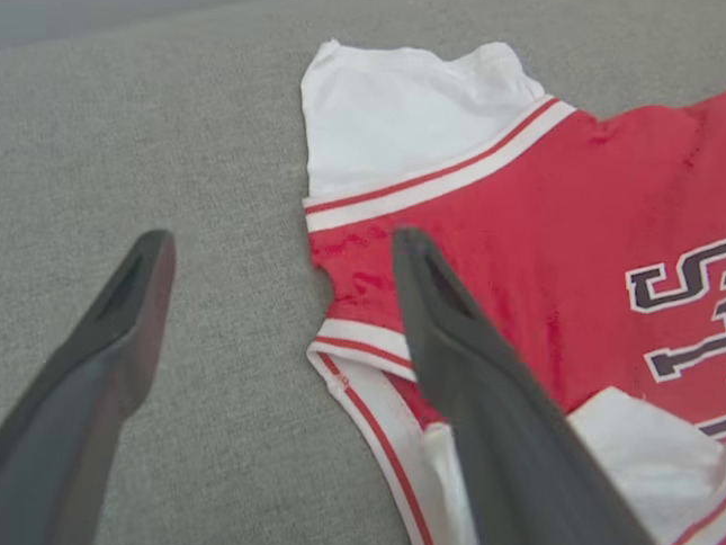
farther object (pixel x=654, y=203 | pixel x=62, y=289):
pixel x=654, y=203
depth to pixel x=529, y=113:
310 mm
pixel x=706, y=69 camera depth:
374 mm
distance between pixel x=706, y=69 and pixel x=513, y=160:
172 mm
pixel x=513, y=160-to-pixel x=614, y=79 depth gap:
52 mm
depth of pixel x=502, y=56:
324 mm
